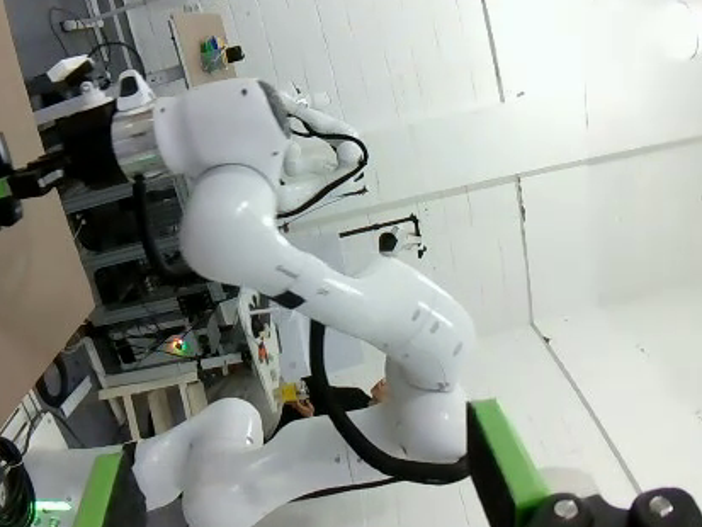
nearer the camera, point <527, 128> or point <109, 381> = point <109, 381>
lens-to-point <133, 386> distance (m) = 2.6
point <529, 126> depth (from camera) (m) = 3.7
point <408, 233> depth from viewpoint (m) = 4.0
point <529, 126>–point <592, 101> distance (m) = 0.5
